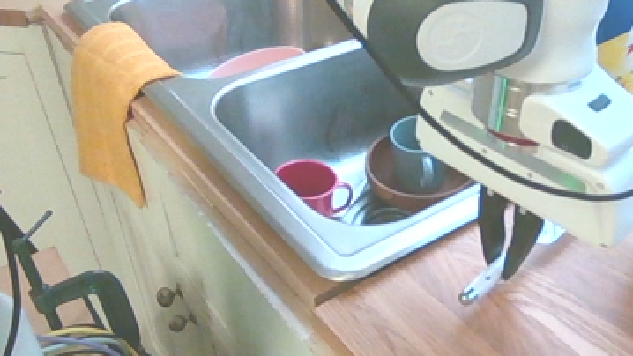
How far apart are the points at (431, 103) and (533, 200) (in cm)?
11.7
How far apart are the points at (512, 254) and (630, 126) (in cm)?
17.6
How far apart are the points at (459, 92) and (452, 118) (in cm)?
3.0
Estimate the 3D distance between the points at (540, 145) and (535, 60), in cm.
7.7
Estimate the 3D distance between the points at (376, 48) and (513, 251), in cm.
25.5
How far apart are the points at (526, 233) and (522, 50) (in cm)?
19.8
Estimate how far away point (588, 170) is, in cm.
48.0
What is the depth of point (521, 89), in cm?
47.4
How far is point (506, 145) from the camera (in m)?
0.54
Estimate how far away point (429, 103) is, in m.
0.58
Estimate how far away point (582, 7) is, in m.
0.44
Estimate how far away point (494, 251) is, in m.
0.62
